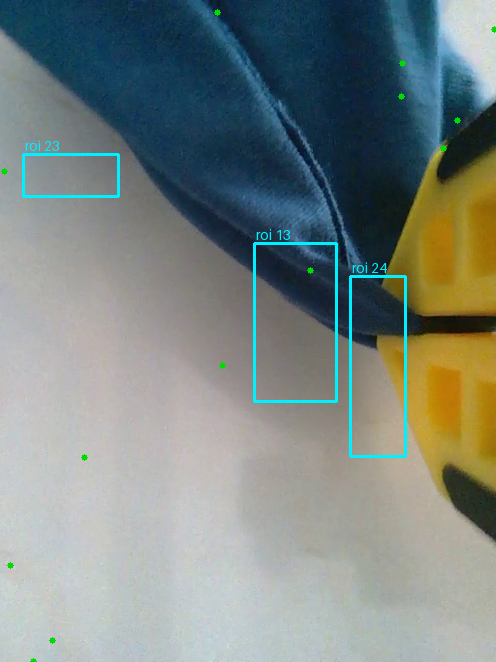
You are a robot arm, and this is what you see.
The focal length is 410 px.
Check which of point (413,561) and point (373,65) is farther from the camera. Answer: point (373,65)
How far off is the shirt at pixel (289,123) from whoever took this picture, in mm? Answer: 147 millimeters
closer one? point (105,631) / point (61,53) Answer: point (105,631)
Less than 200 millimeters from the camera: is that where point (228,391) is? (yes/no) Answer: yes
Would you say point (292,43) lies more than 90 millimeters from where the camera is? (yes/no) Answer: yes
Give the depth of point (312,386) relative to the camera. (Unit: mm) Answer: 136 millimeters
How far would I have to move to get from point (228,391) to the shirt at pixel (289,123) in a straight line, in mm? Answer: 99 millimeters
